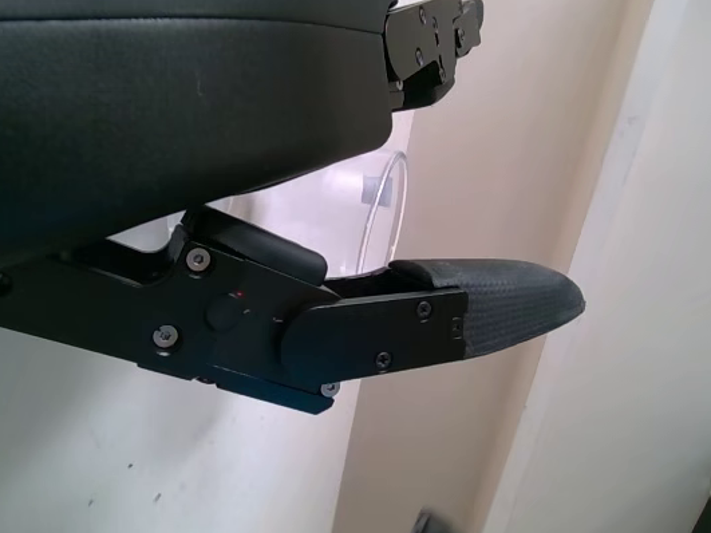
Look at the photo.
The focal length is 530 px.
what is distance of the spot at (236, 413) to the camera
A) 7.7 inches
B) 15.7 inches
C) 10.9 inches
C) 10.9 inches
what is distance of the spot at (402, 521) to the camera
A) 20.2 inches
B) 30.8 inches
B) 30.8 inches
Say which is more distant from the camera: the spot at (275, 504) or the spot at (384, 385).
A) the spot at (384, 385)
B) the spot at (275, 504)
A) the spot at (384, 385)
Given the spot at (308, 208) and the spot at (372, 386), return the one farther from the camera.
A) the spot at (308, 208)
B) the spot at (372, 386)
B) the spot at (372, 386)
Along the viewing direction, how far away is the spot at (457, 101)?
A) 38.3 inches
B) 23.8 inches
C) 61.5 inches
B) 23.8 inches
Measure the straight-line distance from the spot at (275, 504) to the spot at (372, 386).
A) 47.9 inches
B) 25.1 inches
C) 13.1 inches
C) 13.1 inches
how far apart the spot at (236, 413) and the spot at (402, 521)
A) 11.1 inches
B) 23.7 inches
B) 23.7 inches
